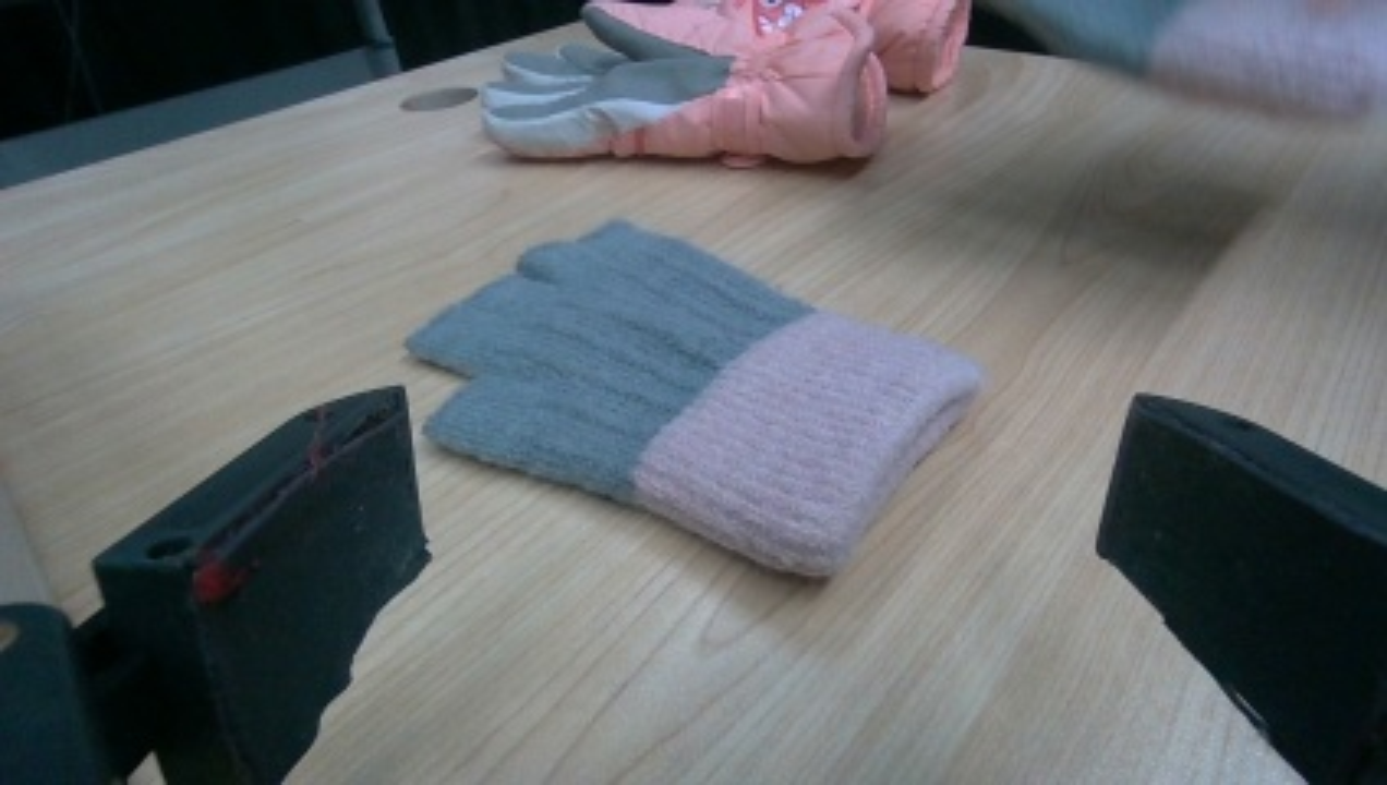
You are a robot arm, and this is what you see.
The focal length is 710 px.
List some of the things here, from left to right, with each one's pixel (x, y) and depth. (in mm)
1. gray and pink knit glove: [619, 361]; 202 mm
2. pink and gray padded glove: [816, 93]; 289 mm

